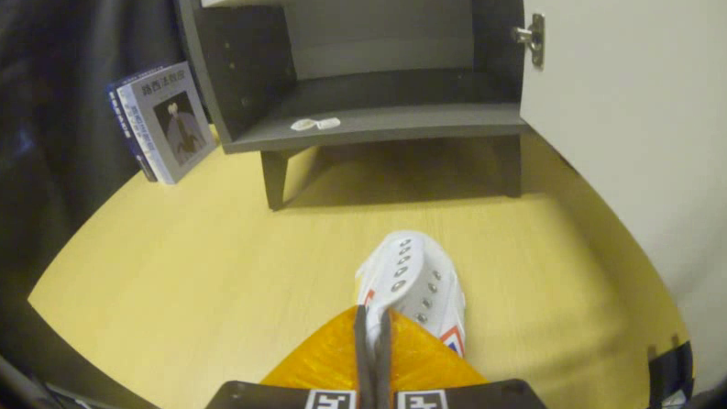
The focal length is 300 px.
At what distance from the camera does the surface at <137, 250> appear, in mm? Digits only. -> 370
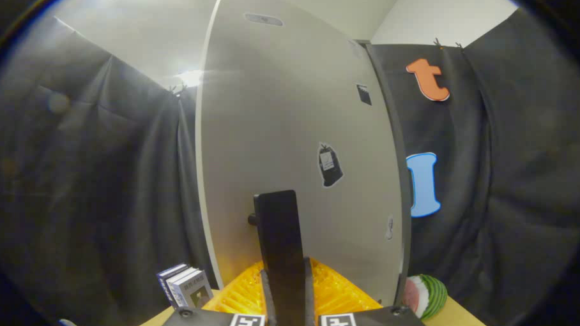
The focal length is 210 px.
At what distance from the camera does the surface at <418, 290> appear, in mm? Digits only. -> 442
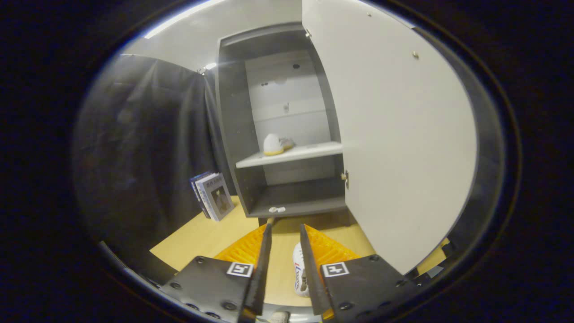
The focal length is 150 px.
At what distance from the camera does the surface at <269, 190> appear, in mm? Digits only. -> 666
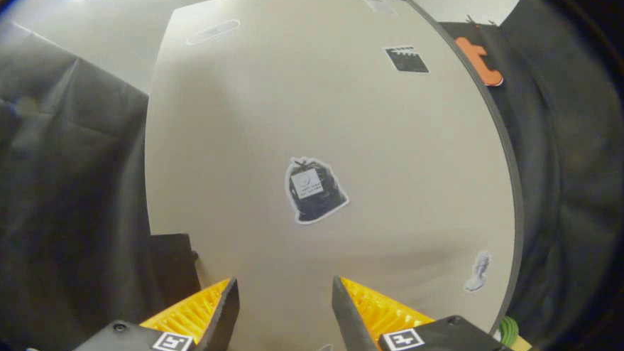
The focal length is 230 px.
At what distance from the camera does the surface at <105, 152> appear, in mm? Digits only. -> 546
